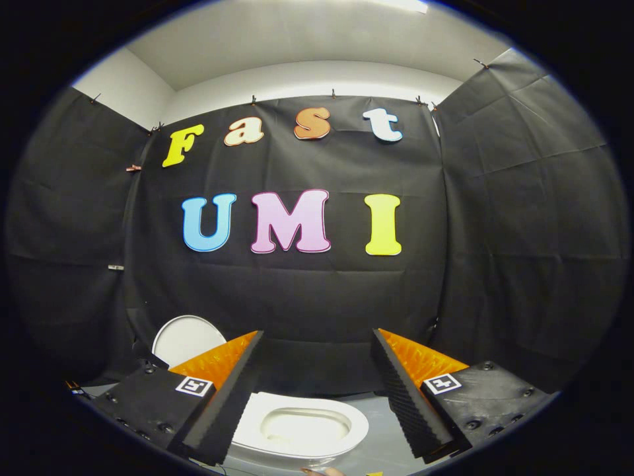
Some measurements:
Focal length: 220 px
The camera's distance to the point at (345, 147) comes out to 979 mm.
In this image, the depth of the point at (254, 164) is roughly 1009 mm.
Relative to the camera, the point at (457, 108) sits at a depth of 739 mm.
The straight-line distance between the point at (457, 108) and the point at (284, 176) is 1010 mm.
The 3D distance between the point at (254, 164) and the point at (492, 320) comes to 1331 mm.
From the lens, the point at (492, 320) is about 555 mm away.
